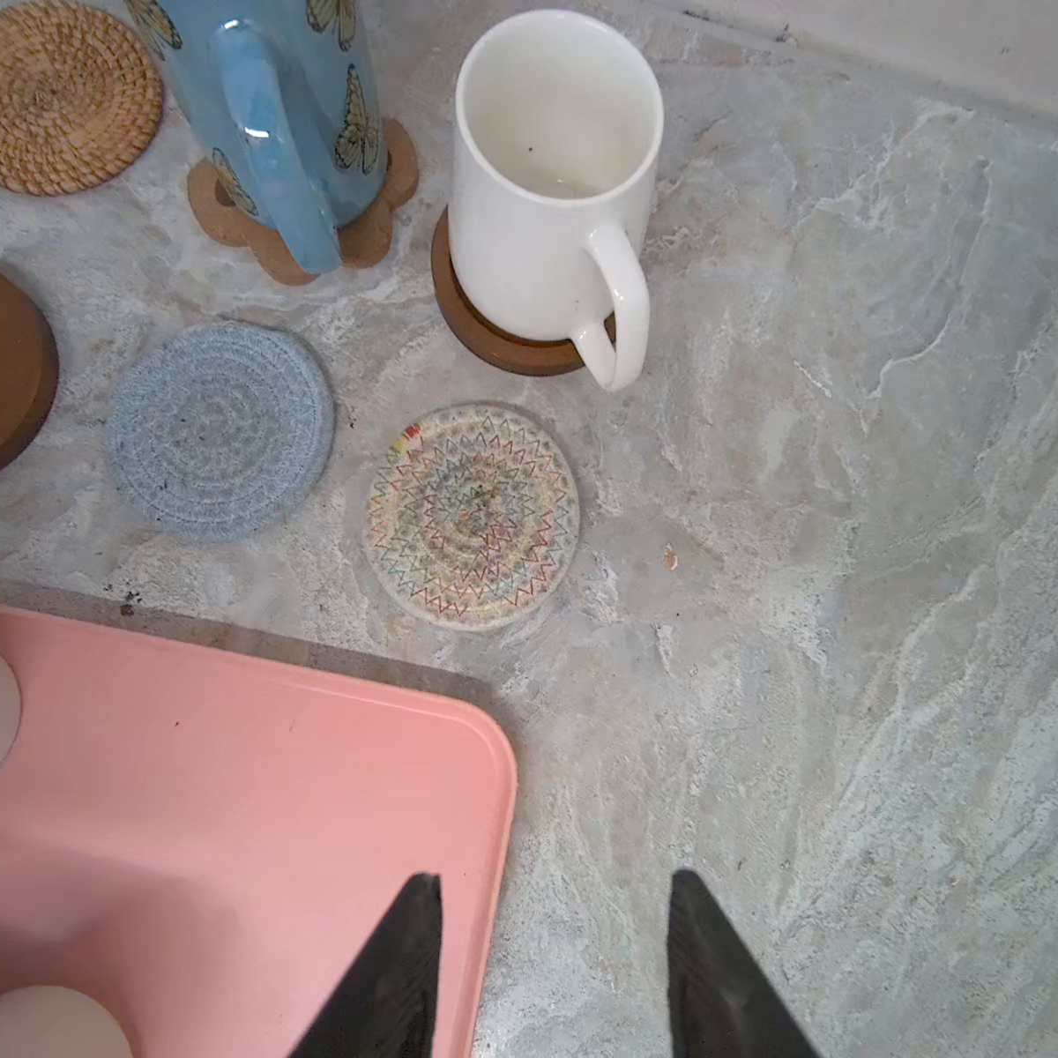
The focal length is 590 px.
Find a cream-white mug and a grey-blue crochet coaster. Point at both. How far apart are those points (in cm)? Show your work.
Cream-white mug: at (556, 93), depth ~ 25.8 cm
Grey-blue crochet coaster: at (221, 420), depth ~ 29.0 cm
Offset in the image plane ~ 20.5 cm
Depth offset = 29.0 - 25.8 = 3.2 cm
Total distance = sqrt(offset in the image plane**2 + depth offset**2) = sqrt(20.5**2 + 3.2**2) = 20.7 cm
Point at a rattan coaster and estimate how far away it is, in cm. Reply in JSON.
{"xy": [51, 82], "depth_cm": 31.3}
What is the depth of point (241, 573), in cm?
28.7
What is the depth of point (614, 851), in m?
0.281
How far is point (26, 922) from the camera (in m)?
0.255
